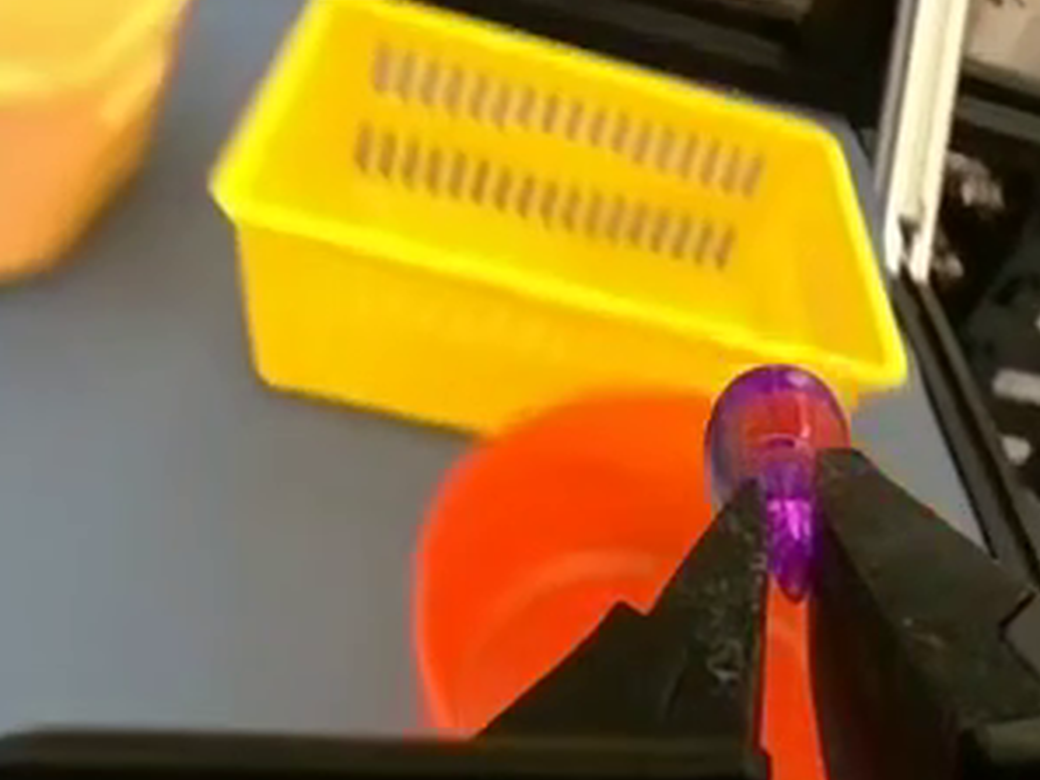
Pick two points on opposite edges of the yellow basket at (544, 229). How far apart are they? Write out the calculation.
True span: about 15.1 cm
Opposite edges: (221, 163), (894, 331)
Span in the image = sqrt((894 - 221)^2 + (331 - 163)^2) = 694 px
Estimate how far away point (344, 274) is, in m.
0.234
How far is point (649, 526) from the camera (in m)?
0.251
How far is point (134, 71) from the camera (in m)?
0.262
